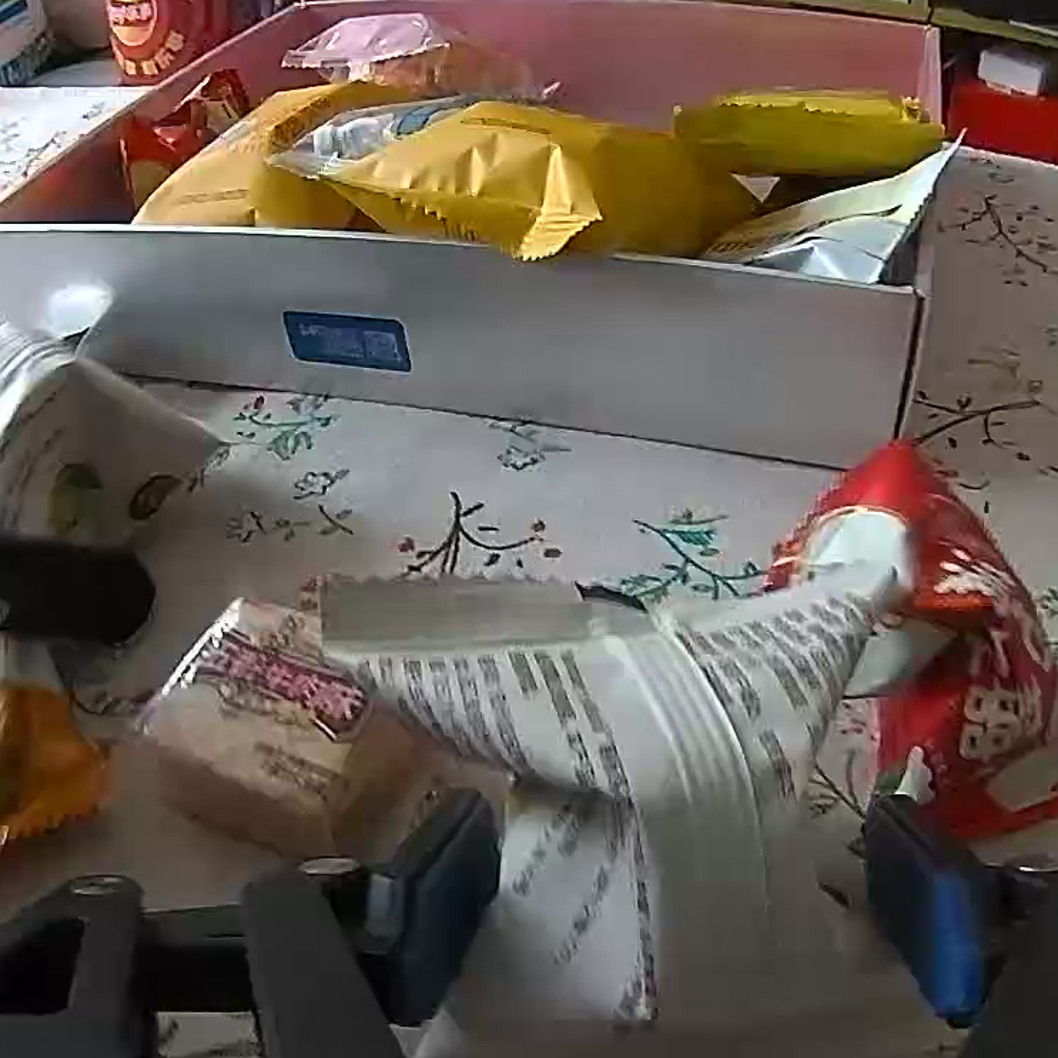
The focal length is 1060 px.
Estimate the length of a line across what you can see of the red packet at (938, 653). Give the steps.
Physical size ≈ 6.7 cm
Opposite edges: (837, 482), (1039, 824)
Size in pixels = sqrt((1039 - 837)^2 + (824 - 482)^2) = 397 px
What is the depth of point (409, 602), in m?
0.129
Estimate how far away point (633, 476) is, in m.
0.226
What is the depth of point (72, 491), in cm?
18.9
